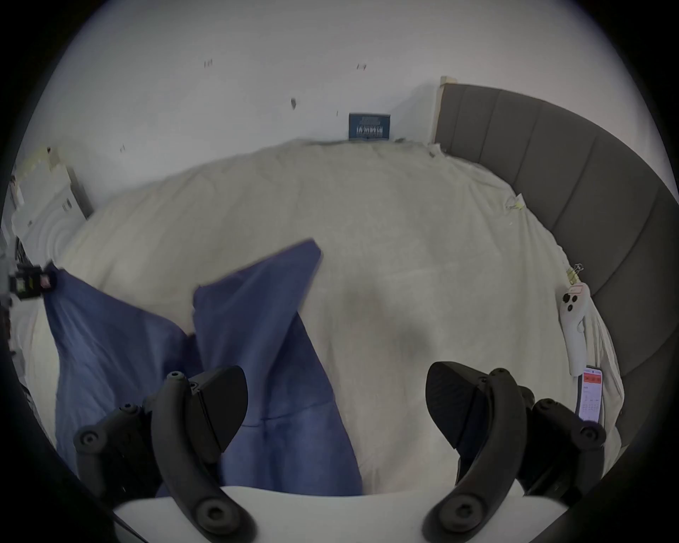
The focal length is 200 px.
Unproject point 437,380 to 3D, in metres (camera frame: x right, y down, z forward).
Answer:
(0.051, 0.057, 0.087)

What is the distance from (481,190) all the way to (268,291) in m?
0.502

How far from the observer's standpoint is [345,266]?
0.258 m

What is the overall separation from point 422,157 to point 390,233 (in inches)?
15.82

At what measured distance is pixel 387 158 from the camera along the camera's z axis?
1.676 feet

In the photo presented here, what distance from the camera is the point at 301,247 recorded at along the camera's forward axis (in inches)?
10.56

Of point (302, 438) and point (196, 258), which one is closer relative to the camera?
point (302, 438)

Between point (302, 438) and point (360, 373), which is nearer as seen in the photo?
point (302, 438)

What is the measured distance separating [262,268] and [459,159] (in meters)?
0.645

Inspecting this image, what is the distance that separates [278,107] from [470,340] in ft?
3.090

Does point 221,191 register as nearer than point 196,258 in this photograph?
No

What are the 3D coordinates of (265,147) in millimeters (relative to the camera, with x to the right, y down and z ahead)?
(-303, -508, 684)

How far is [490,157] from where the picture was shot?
15.34 inches

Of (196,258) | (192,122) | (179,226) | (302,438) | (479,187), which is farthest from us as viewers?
(192,122)

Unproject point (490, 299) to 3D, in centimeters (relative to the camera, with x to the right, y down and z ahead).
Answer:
(20.0, 3.7, 21.7)

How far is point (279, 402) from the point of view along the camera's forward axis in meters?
0.153

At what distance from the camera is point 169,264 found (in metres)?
0.264

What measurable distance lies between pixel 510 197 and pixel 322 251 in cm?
46.4

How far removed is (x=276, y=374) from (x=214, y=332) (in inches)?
3.16

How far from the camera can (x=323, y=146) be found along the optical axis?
630mm

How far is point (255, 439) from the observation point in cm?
12.6

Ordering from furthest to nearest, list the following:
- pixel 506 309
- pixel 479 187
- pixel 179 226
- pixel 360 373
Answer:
pixel 479 187 → pixel 179 226 → pixel 506 309 → pixel 360 373

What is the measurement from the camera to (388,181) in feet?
1.326
